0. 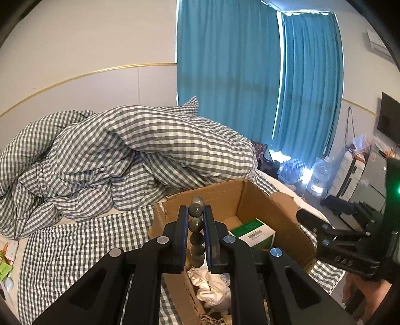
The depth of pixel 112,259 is 6 cm.
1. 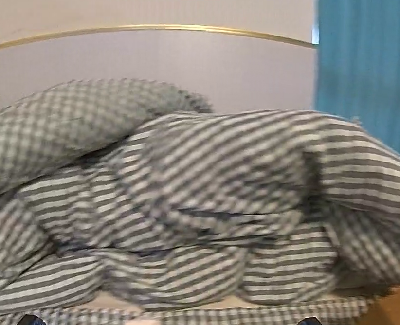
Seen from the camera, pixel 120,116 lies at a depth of 50 cm.
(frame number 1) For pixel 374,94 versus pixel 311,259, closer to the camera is pixel 311,259.
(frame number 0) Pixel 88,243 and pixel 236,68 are 189 cm apart.
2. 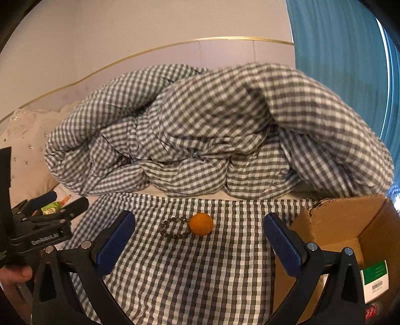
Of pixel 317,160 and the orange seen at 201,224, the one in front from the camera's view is pixel 317,160.
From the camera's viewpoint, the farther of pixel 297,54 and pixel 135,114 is pixel 297,54.
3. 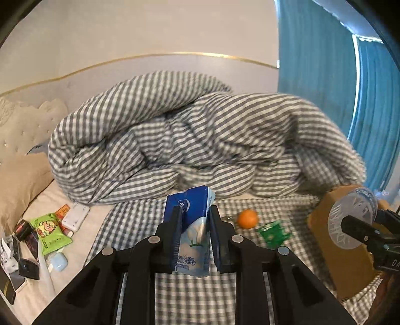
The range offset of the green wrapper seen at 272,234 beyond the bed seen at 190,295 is 11 cm.
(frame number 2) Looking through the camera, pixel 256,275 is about 23 cm away.
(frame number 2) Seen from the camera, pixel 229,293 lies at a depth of 21 cm.
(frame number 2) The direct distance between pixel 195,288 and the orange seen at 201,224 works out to 15 cm.
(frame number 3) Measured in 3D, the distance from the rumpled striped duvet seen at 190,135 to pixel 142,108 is 16 cm.
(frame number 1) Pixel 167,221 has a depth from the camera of 46 cm.
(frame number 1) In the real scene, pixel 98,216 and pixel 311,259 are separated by 38 cm, point to point.
